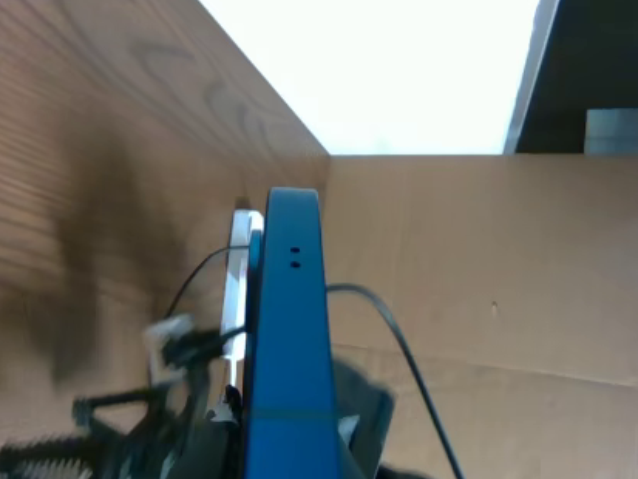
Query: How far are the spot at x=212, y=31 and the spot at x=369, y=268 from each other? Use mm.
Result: 600 mm
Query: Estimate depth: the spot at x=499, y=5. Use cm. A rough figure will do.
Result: 55 cm
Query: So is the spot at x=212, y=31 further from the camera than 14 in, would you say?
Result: yes
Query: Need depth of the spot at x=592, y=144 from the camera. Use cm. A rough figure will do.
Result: 100 cm
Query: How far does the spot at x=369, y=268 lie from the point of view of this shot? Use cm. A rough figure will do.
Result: 106 cm
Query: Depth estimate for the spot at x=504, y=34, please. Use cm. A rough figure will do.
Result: 60 cm
